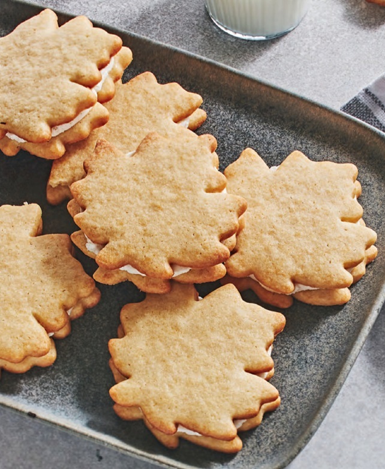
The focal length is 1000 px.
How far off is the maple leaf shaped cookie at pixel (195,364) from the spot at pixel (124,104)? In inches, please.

4.8 in

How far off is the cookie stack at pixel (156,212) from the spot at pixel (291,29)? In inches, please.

6.1 in

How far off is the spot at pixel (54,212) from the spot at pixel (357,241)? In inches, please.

5.3 in

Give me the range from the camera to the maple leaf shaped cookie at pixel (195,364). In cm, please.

40.0 cm

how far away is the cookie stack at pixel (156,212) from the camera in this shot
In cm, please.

40.6 cm

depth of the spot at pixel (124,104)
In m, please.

0.444 m

